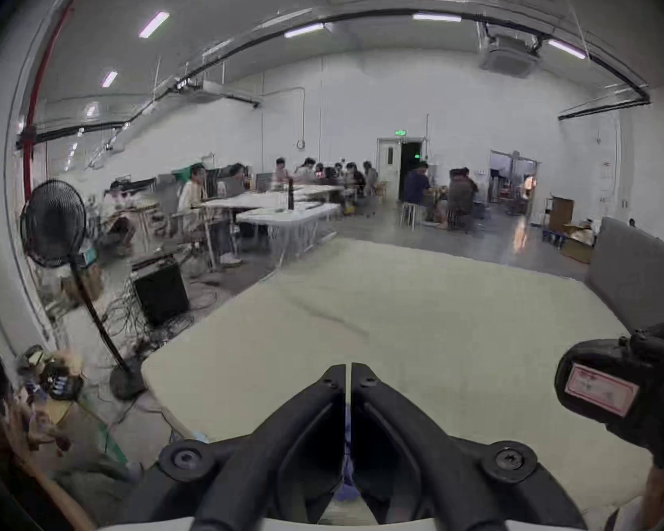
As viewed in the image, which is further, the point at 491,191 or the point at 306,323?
the point at 491,191

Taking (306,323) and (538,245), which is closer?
(306,323)

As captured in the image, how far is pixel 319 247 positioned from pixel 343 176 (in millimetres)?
3507

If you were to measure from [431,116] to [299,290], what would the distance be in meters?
6.990

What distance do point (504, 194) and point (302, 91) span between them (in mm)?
7520

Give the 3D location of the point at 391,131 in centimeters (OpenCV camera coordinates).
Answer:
(176.5, -411.2, 607.1)

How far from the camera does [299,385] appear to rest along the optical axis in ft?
1.710

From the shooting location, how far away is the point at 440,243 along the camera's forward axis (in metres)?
3.271

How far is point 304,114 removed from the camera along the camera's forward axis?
6940 millimetres

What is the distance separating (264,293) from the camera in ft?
3.072

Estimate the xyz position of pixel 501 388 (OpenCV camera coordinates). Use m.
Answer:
(0.450, 0.334, 0.442)

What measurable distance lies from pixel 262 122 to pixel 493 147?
8.085 metres

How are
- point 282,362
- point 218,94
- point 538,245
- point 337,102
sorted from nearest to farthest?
point 282,362, point 538,245, point 218,94, point 337,102

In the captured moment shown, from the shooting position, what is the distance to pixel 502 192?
17.336ft

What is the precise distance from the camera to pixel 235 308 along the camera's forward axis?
82.7cm

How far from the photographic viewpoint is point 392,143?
6186mm

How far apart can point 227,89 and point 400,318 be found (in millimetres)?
7119

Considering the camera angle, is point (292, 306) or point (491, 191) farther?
point (491, 191)

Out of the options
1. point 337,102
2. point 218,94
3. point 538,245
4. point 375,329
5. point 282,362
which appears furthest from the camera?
point 337,102

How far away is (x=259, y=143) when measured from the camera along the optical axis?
7.899 metres

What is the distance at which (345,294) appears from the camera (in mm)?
928

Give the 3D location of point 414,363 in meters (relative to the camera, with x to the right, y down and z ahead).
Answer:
(0.229, 0.273, 0.574)

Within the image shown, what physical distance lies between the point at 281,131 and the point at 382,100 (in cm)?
384.3
